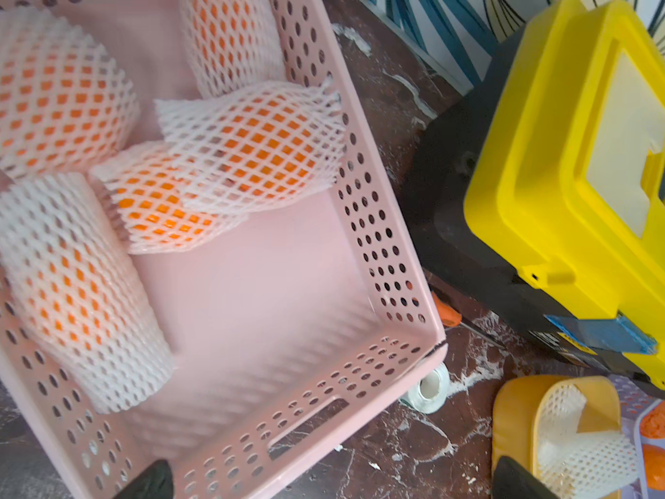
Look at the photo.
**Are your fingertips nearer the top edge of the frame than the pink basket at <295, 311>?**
no

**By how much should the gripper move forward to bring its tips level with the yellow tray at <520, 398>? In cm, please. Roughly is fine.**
21 cm

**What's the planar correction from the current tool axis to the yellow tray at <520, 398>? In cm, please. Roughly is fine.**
22 cm right / 18 cm down

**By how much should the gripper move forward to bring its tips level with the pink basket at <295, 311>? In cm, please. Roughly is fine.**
20 cm

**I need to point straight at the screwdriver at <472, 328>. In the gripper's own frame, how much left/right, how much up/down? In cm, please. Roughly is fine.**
17 cm right / 13 cm down

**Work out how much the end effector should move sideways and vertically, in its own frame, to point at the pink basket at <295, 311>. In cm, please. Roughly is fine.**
3 cm left / 6 cm down

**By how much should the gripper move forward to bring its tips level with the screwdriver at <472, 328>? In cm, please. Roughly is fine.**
26 cm

